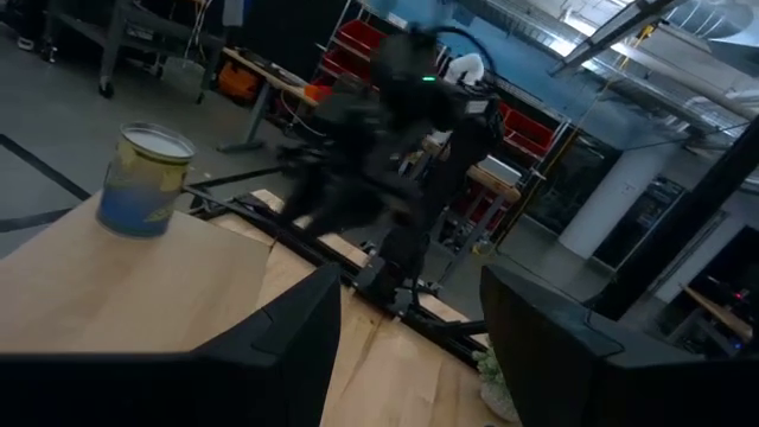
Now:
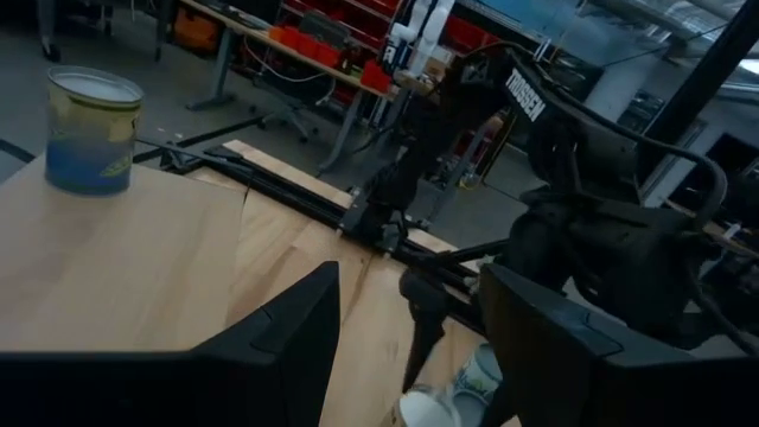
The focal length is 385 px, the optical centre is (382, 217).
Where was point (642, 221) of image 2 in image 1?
moved
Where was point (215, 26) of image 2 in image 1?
[256, 79]
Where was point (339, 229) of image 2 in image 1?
[352, 287]
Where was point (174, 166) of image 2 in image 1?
[204, 210]
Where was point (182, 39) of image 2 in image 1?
[223, 87]
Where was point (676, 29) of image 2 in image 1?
[694, 121]
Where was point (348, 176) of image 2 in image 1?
[363, 230]
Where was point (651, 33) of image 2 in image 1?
[670, 123]
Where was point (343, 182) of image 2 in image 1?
[361, 239]
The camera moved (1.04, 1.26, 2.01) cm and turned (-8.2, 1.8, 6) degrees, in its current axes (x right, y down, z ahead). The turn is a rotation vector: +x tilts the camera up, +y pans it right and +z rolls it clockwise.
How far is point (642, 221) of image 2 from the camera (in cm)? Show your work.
Match in image 1: it moved, so can't triangulate
Depth by eye ≈ 26.1 cm
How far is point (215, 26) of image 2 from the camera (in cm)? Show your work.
Match in image 1: (256, 79)
Lens distortion: small
With the camera's turn undone = (256, 79) rotated by (8.2, -1.8, -6) degrees = (216, 27)
Shift in x = 216 - 215 = 1 px, too small to triangulate
Depth by eye ≈ 429.7 cm
